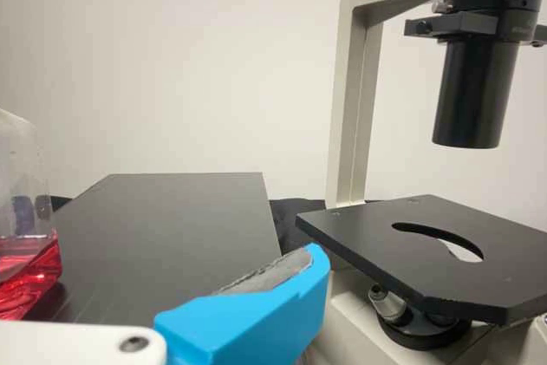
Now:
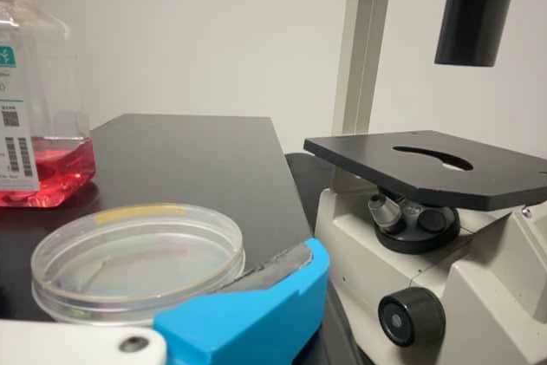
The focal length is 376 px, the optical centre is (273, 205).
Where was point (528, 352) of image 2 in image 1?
out of view
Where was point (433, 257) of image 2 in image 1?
[445, 355]
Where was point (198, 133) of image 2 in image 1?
[185, 200]
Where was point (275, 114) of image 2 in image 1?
[270, 162]
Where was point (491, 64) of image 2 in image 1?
[495, 146]
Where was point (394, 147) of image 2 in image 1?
[393, 225]
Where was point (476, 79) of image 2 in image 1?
hidden
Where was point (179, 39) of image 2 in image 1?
[171, 92]
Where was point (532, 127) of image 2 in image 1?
[531, 169]
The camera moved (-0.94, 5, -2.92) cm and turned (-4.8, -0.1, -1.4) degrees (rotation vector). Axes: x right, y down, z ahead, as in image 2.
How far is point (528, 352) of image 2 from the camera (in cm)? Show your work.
In image 1: out of view, so can't triangulate
Depth ≈ 24.2 cm
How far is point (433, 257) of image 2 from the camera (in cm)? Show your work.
In image 1: (445, 355)
Lens distortion: small
Without the rotation = (445, 355) rotated by (4.8, 0.1, 1.4) degrees = (437, 324)
Shift in y = 324 − 257 = 67 px
Pixels from centre = 324 − 205 = 119 px
Depth = (focal length × move down − pixels from centre × move ahead) / shift = (376 × 5 − 119 × (-2.92)) / 67 = (1880 − (-347.48)) / 67 = 2227.48 / 67 = 33.2 cm
